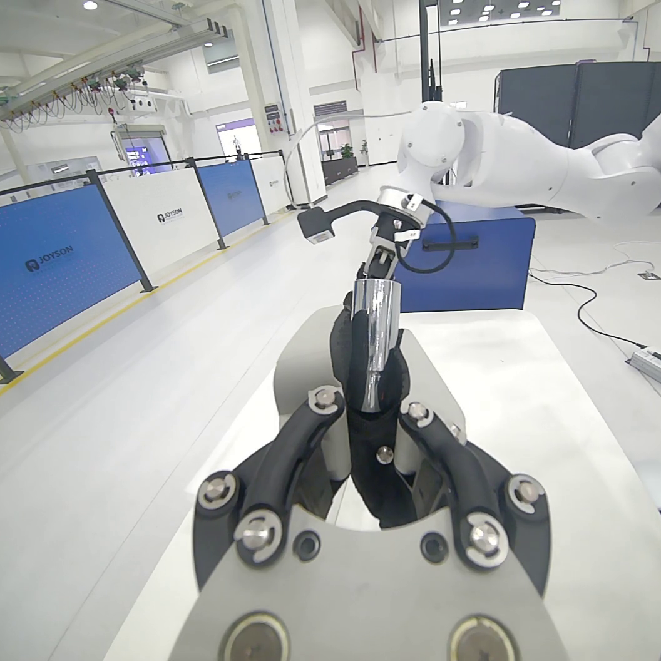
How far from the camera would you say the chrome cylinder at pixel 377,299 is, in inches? roughly 4.8 in
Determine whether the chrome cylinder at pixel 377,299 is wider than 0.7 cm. yes
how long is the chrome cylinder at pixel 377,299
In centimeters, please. roughly 5.4 cm
